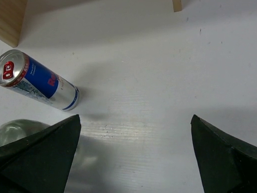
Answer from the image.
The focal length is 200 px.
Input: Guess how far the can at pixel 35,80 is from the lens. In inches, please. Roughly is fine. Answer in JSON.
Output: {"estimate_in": 11}
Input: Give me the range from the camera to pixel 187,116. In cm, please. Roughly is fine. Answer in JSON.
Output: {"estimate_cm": 30}
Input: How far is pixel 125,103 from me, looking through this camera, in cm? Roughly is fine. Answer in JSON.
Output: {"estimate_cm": 34}
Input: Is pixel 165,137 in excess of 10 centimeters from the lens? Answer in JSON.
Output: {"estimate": true}
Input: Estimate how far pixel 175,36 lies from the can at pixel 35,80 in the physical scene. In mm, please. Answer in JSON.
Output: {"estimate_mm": 241}
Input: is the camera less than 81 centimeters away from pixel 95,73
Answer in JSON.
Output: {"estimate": true}
